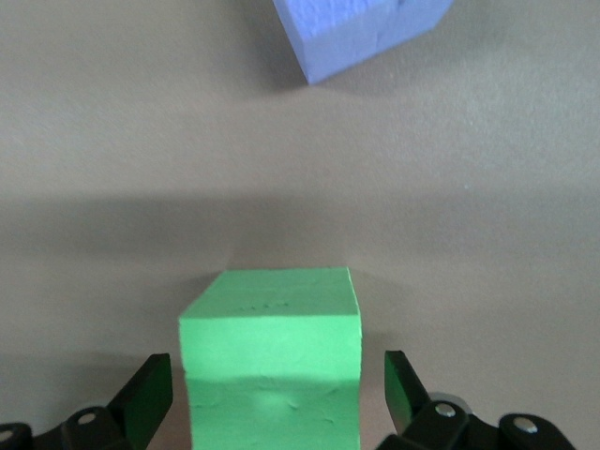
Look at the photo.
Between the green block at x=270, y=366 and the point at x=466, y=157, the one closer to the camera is the green block at x=270, y=366.
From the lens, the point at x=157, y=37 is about 0.166 m away.
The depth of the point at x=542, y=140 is 0.162 m.
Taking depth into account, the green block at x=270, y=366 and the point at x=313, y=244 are 0.070 m apart.
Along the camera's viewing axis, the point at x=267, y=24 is 0.161 m out.
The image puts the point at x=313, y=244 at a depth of 0.176 m.
